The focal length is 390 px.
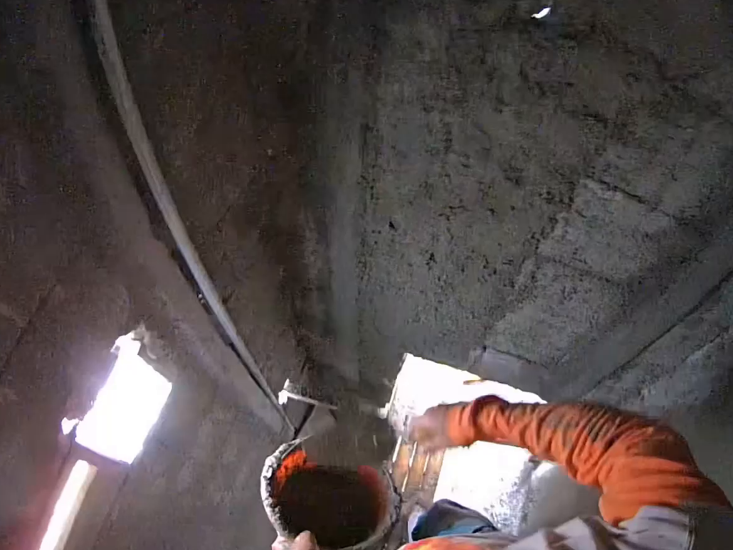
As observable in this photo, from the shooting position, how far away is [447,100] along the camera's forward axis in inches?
20.20

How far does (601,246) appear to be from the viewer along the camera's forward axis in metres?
0.605

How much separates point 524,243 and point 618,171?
0.235 meters

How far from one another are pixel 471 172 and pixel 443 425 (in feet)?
1.286

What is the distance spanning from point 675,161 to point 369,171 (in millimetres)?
526

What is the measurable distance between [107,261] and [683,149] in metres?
0.842

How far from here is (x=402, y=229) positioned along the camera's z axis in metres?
0.768

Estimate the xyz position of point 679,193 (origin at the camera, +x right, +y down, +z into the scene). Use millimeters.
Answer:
(497, -129, 453)

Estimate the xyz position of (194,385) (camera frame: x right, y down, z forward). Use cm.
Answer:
(-39.1, 24.9, 78.5)

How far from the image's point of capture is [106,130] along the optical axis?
362 millimetres

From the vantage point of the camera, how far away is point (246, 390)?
1.069 meters

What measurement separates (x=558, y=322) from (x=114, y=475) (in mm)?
1009

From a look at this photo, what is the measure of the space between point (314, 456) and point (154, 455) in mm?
1161

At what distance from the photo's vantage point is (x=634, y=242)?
0.565m

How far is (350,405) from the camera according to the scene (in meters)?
1.571

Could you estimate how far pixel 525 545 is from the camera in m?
0.241

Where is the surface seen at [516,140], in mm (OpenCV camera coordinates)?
(219, -198, 512)

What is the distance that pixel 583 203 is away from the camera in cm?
55.3
